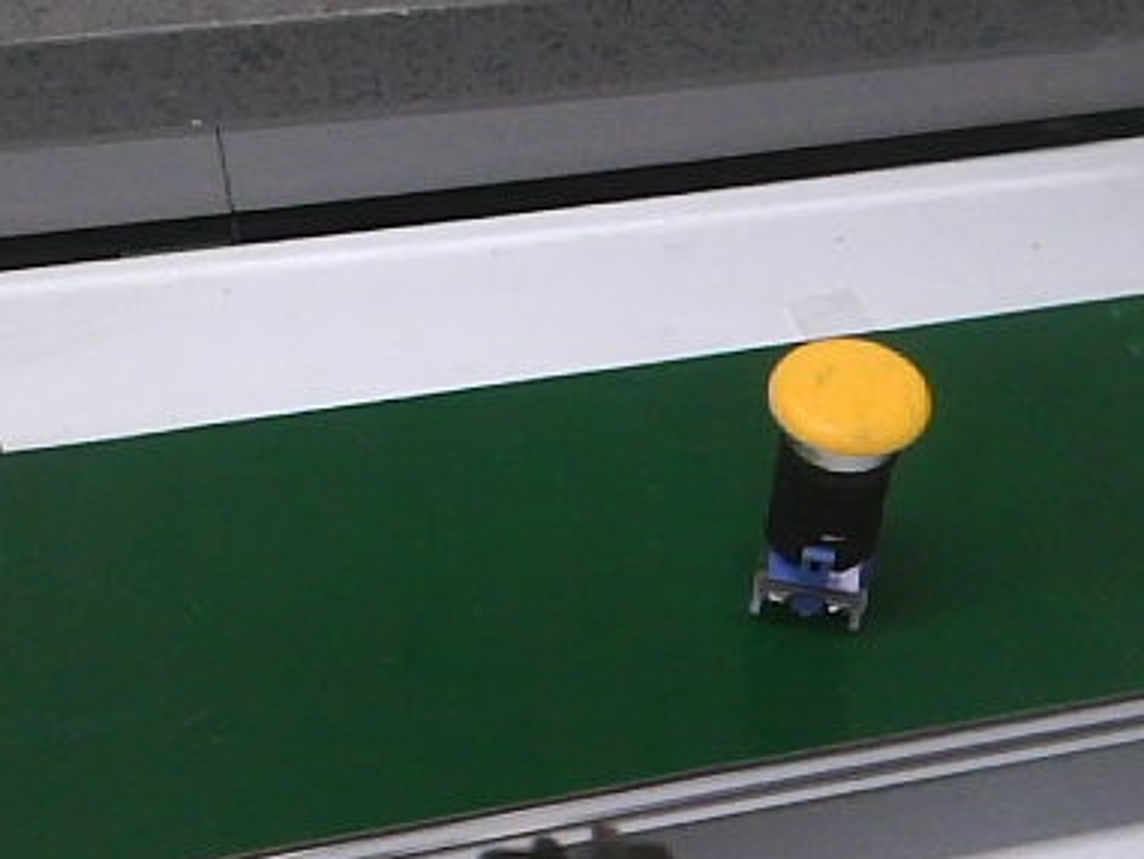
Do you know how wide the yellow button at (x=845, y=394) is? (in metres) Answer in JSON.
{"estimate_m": 0.036}
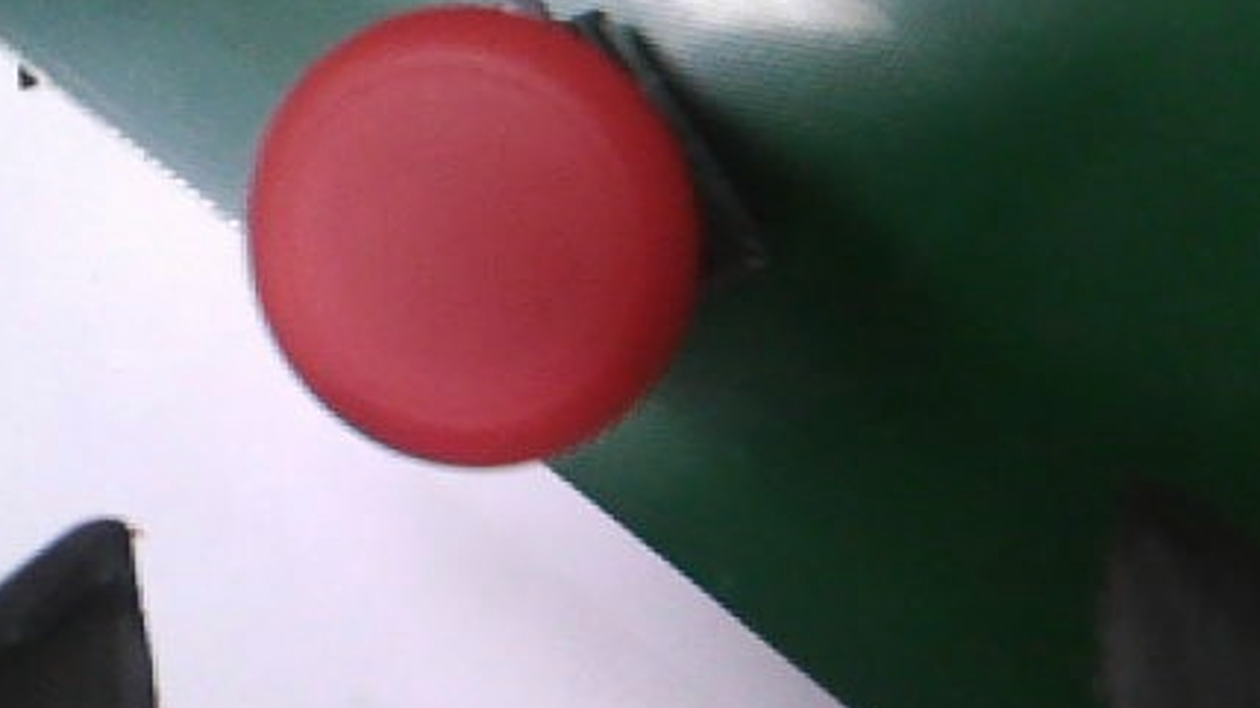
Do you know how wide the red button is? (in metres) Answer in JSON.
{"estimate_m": 0.032}
